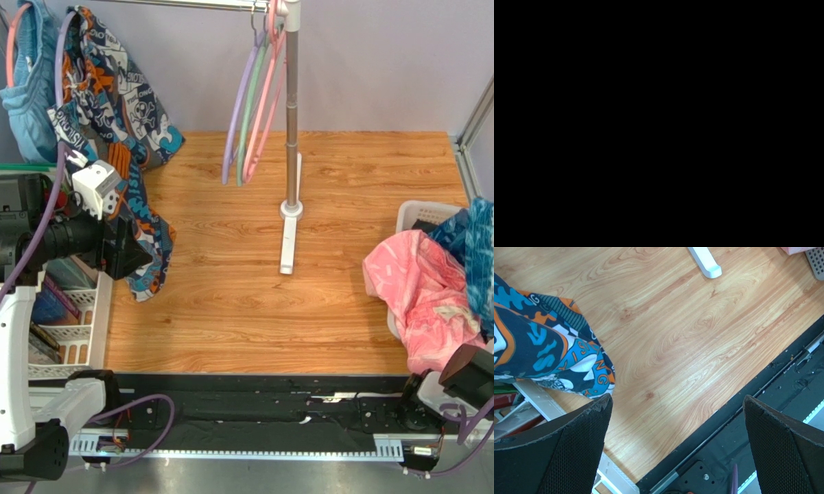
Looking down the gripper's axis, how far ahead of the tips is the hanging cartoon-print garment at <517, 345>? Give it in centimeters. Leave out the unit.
6.7
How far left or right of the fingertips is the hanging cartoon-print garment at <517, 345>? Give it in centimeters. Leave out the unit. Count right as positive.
-14.8
